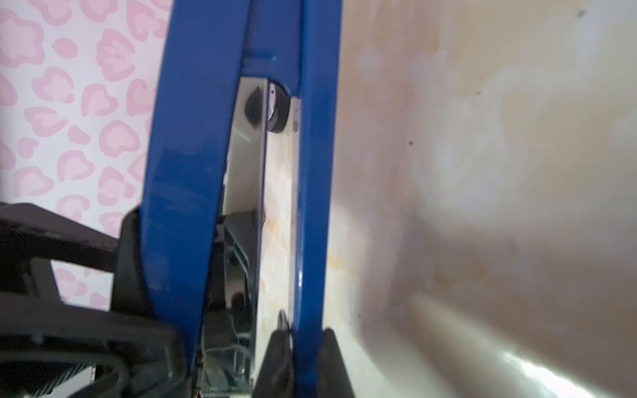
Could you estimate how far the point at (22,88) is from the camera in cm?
I'd estimate 50.4 cm.
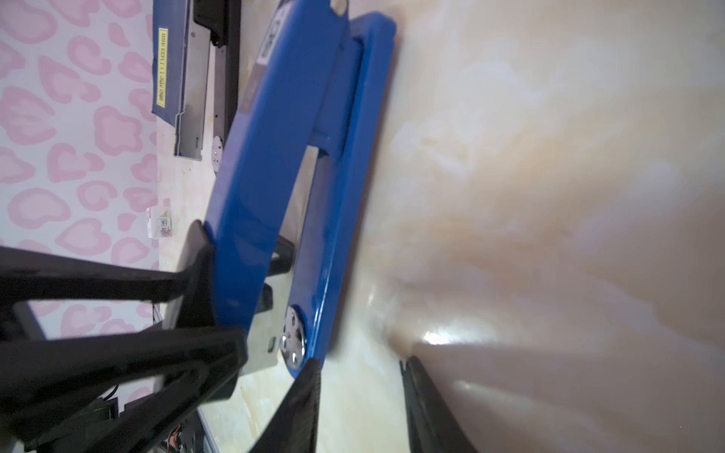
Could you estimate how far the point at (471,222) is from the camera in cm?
I'd estimate 8.1 cm.
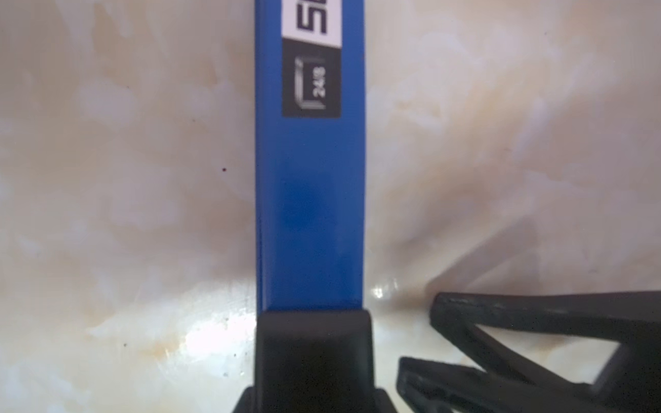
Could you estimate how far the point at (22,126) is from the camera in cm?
I'd estimate 10.5 cm.
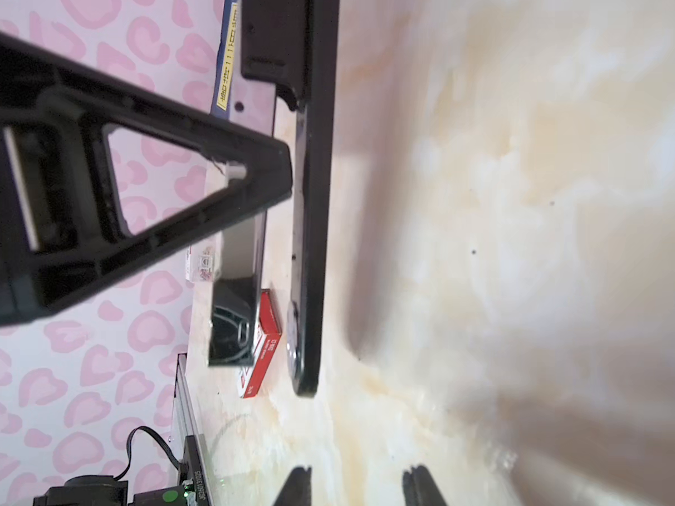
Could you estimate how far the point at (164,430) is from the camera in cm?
I'd estimate 71.4 cm.
